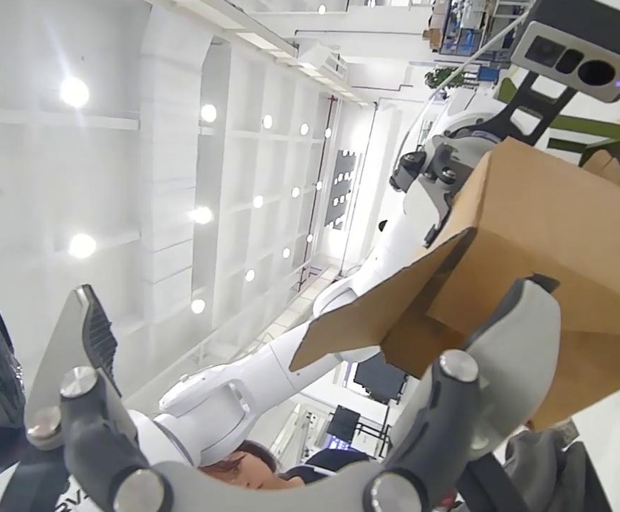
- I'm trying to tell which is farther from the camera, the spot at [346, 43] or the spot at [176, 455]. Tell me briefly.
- The spot at [346, 43], I'd say.
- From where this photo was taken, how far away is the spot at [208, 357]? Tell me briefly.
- 5.15 m or so.
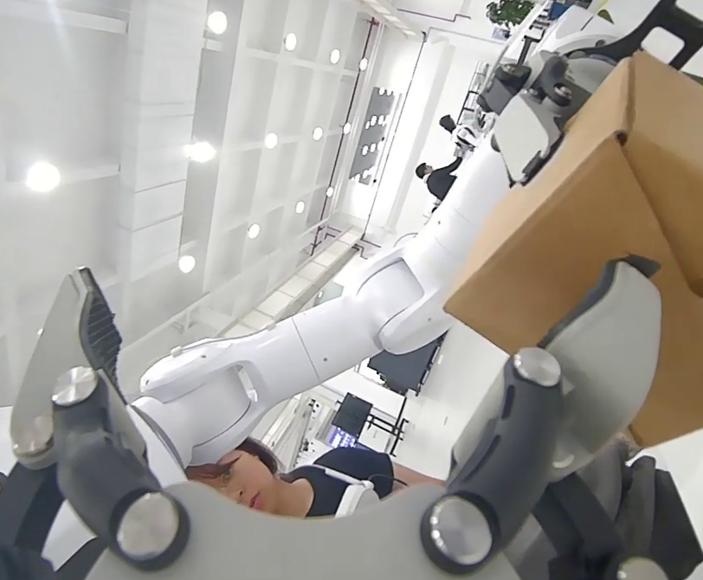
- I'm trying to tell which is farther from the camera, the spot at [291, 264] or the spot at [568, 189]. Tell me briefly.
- The spot at [291, 264], I'd say.
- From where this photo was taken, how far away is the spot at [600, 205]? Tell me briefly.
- 0.10 m or so.
